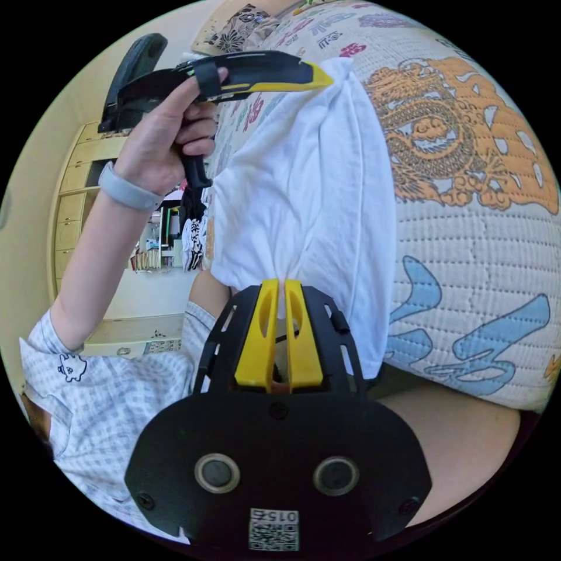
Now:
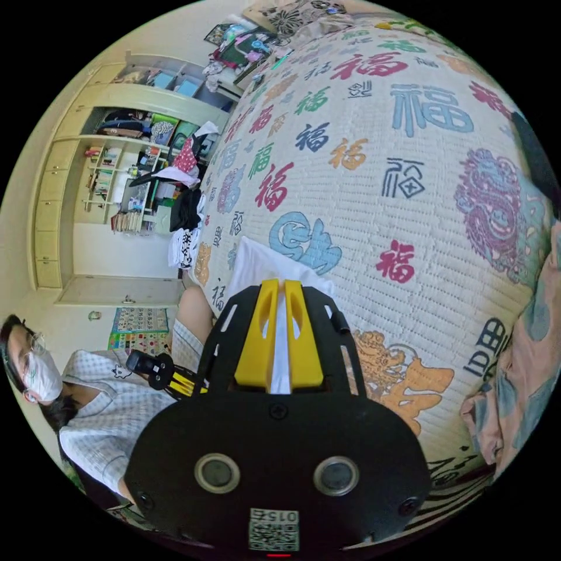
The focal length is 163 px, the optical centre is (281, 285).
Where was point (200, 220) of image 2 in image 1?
[205, 208]
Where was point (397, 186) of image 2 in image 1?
out of view
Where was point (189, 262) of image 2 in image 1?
[199, 249]
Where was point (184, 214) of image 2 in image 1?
[188, 203]
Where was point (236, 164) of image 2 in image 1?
[226, 139]
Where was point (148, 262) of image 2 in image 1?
[174, 298]
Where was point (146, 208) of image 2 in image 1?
[163, 244]
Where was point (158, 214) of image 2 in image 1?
[175, 248]
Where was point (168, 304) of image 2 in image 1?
hidden
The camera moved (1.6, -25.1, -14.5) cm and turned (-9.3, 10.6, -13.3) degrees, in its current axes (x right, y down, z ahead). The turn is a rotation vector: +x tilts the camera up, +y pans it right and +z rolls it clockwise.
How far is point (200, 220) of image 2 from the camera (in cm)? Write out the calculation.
In image 1: (205, 208)
Lens distortion: too large to triangulate
Depth by eye ≈ 69.7 cm
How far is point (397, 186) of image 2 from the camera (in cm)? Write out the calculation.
In image 1: out of view, so can't triangulate
Depth by eye ≈ 15.7 cm
